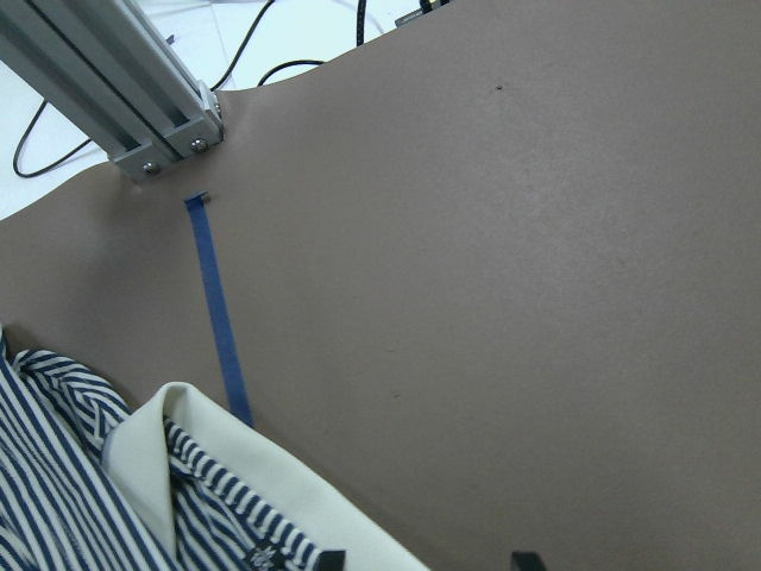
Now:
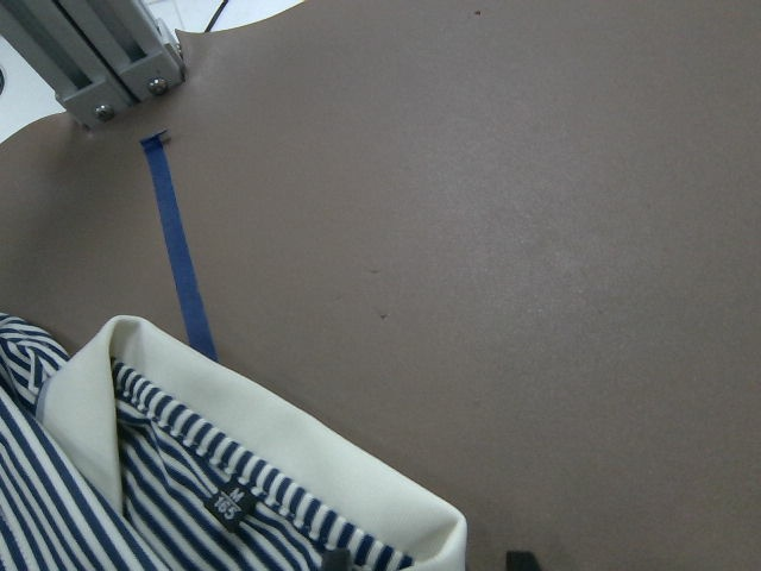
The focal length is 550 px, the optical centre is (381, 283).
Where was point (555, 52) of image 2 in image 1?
[571, 137]
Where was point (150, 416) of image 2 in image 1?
[197, 475]
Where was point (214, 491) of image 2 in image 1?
[251, 546]
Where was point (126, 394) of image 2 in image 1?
[176, 450]
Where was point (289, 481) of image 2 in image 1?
[313, 546]
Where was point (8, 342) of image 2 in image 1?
[75, 391]
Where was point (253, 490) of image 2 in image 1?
[283, 550]
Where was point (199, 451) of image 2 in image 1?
[238, 510]
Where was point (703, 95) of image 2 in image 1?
[706, 196]
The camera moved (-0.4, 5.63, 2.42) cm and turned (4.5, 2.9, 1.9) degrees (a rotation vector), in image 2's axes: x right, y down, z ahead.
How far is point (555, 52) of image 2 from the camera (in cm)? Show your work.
In image 1: (571, 137)
Lens distortion: small
Without the rotation = (571, 137) rotated by (-4.5, -2.9, -1.9) degrees = (533, 179)
Parallax in y = 179 - 52 = 127 px
Pixels from centre = 179 - 283 = -104 px
Depth = (focal length * move down - pixels from centre * move ahead) / parallax = (550 * 5.63 - (-104) * 2.42) / 127 = (3096.5 - (-251.68)) / 127 = 3348.18 / 127 = 26.4 cm
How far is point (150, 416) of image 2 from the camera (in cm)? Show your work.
In image 1: (197, 475)
Lens distortion: small
Without the rotation = (197, 475) rotated by (-4.5, -2.9, -1.9) degrees = (167, 536)
Parallax in y = 536 - 416 = 120 px
Pixels from centre = 536 - 283 = 253 px
Depth = (focal length * move down - pixels from centre * move ahead) / parallax = (550 * 5.63 - 253 * 2.42) / 120 = (3096.5 - 612.26) / 120 = 2484.24 / 120 = 20.7 cm
